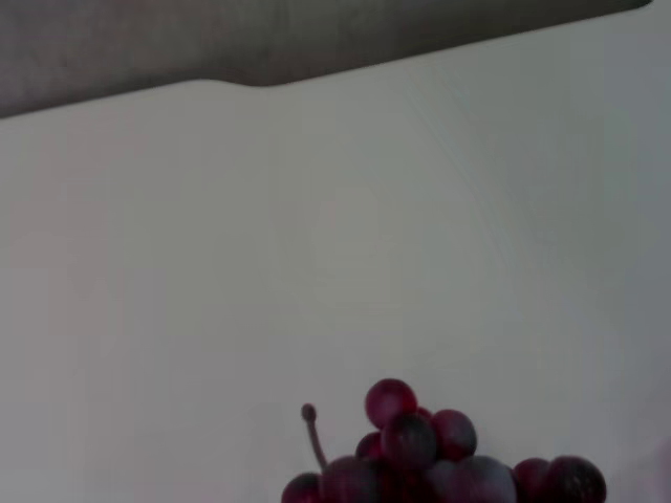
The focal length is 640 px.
Prompt: Of the two, the spot at [614, 181] and the spot at [501, 379], which is closest to the camera?
Response: The spot at [501, 379].

Prompt: How much distance lies between the spot at [614, 181] and the spot at [25, 206], point to point (m)?
Response: 0.369 m.

Prompt: Quick one: the spot at [50, 433] nearer the lens than the spot at [208, 48]? Reply YES or NO.
Response: YES.

Prompt: I'd like the distance from the camera to the spot at [25, 206]. I need it in m.
Response: 0.400 m.

Prompt: What's the depth to the spot at [470, 112] (m)?
Response: 0.446 m.

